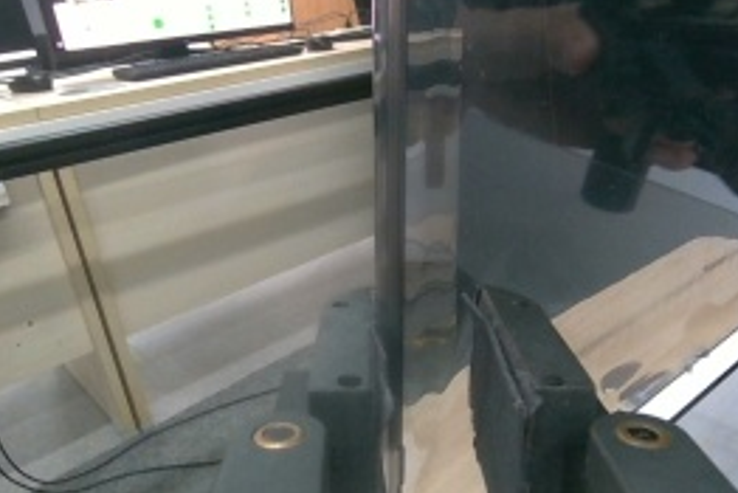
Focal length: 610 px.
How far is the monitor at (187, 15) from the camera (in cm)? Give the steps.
Real size ≈ 58.7 cm
Opposite edges: (43, 15), (291, 15)
Size in the image = 291 - 43 = 248 px
Distance = focal length · real size / size in the image = 610 · 58.7 / 248 = 144.4 cm
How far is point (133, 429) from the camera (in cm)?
140.5
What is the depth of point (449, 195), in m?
0.092
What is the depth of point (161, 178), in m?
1.251
